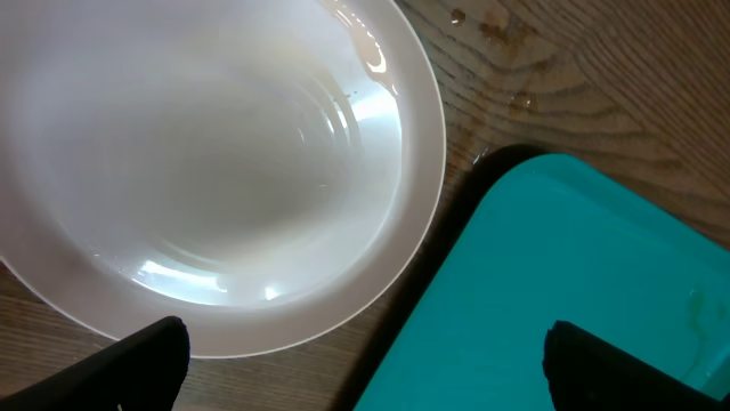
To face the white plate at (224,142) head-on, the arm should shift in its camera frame up.
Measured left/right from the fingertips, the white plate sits 6.7cm left.
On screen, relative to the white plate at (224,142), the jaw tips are lower.
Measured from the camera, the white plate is 17.5cm away.
